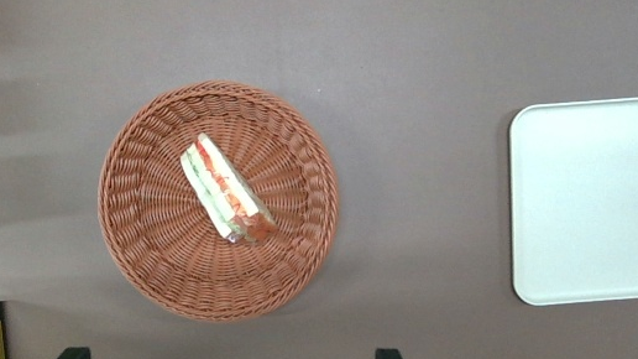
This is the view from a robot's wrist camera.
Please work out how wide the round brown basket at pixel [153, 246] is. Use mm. 292
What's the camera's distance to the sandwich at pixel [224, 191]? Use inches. 20.8
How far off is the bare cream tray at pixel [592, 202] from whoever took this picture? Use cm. 63.1
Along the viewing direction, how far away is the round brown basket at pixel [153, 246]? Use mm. 631
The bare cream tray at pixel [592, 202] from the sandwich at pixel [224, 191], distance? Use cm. 48.8
